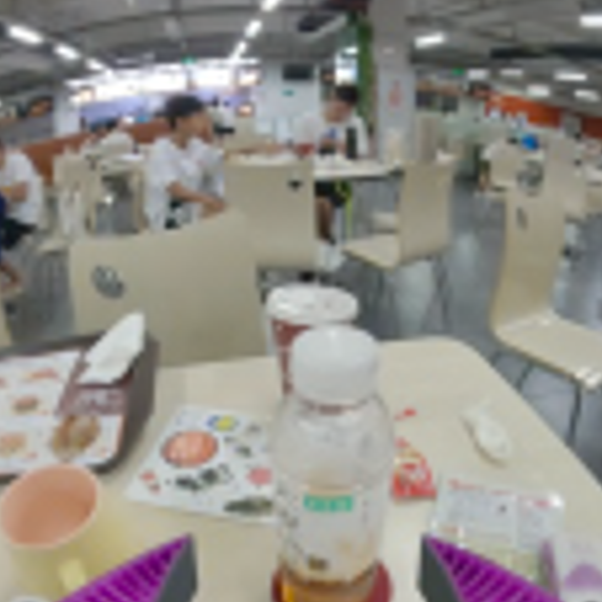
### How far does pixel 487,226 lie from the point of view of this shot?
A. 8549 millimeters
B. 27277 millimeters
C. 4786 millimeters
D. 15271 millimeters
C

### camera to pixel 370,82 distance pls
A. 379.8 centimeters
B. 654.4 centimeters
B

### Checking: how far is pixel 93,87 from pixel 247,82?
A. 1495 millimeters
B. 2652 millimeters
B

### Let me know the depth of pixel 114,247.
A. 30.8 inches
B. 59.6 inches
A

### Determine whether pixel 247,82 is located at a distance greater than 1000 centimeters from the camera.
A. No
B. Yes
A

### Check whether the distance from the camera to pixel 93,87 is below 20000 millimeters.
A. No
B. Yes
B

